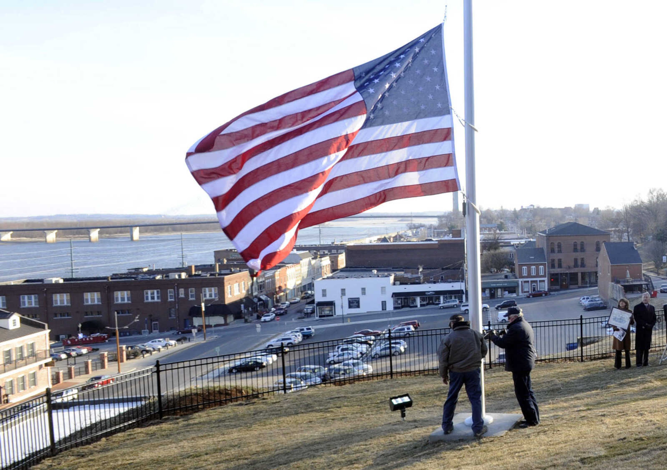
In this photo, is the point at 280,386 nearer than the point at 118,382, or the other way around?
the point at 118,382

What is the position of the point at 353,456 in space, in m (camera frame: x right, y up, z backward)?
(0.24, -2.65, -6.91)

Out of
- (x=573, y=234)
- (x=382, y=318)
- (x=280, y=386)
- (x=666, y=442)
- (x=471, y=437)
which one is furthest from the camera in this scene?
(x=573, y=234)

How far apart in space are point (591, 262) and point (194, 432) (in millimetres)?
67240

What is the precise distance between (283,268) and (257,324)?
68.7 feet

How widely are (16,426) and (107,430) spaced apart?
1.49m

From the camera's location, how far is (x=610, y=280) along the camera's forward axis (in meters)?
53.4

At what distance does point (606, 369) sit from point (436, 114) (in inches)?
275

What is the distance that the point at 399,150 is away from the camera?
770 centimetres

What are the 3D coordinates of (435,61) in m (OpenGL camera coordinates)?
(1.35, 2.29, -7.65)

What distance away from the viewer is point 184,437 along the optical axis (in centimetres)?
956

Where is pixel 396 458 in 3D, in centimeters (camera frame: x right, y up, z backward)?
(71, -253, -656)

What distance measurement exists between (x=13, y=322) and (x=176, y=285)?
24.7 meters

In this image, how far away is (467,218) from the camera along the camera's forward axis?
682cm

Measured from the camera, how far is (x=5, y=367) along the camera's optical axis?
34062 mm

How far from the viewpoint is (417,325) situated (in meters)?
44.6

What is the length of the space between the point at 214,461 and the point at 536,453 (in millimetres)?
4230

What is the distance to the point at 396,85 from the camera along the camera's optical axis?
25.3ft

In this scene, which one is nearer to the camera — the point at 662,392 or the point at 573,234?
the point at 662,392

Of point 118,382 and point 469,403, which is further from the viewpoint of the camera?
point 118,382

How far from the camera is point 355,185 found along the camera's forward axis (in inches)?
311

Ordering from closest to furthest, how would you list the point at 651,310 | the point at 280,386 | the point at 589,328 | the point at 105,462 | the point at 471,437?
1. the point at 471,437
2. the point at 105,462
3. the point at 651,310
4. the point at 280,386
5. the point at 589,328

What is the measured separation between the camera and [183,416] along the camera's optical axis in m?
11.4
